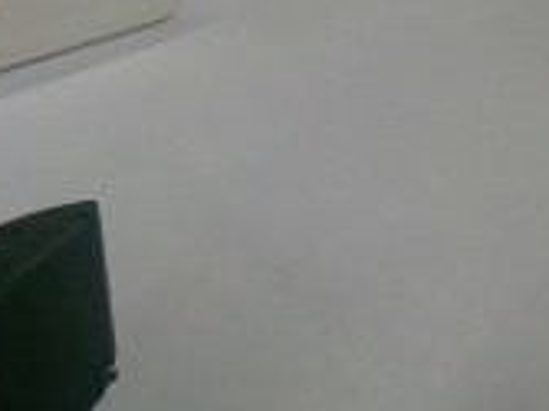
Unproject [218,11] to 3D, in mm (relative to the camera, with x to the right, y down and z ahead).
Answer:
(-20, -74, 277)

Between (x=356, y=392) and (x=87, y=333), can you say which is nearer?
(x=87, y=333)

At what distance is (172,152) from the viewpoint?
0.732 feet

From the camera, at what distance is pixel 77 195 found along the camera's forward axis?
20.8 cm

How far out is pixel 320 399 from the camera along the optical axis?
6.72 inches

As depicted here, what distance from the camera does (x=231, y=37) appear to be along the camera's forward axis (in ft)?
0.876

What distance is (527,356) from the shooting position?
0.183 m

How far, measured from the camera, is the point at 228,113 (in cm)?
23.7

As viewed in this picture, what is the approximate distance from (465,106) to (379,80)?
0.033m

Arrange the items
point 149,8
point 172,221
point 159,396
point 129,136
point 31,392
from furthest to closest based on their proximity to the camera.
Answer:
point 149,8 > point 129,136 > point 172,221 > point 159,396 > point 31,392

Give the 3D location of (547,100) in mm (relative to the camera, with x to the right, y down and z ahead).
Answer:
(105, -41, 263)

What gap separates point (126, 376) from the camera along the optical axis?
0.563 ft

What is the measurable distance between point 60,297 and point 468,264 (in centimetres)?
14.6

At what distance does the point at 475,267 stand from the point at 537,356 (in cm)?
3.2

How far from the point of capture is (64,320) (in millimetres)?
81

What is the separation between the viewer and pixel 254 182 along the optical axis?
0.714 feet

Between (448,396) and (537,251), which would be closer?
(448,396)

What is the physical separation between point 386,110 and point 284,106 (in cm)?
3.6

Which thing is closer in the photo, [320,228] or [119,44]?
[320,228]

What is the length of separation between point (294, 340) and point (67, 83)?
0.116m

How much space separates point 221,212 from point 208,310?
3.4cm

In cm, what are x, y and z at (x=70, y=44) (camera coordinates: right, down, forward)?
(-6.5, -5.3, 24.5)

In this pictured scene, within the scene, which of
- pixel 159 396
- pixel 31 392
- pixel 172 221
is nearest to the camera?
pixel 31 392
